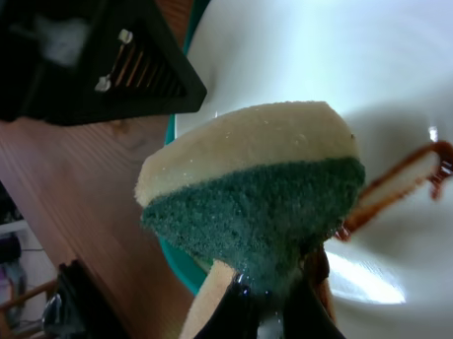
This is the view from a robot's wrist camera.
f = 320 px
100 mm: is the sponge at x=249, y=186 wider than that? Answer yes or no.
No.

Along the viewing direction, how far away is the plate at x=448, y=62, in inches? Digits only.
5.0

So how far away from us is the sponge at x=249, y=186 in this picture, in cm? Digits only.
7.5

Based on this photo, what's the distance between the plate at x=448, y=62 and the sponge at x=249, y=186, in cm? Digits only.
10.3

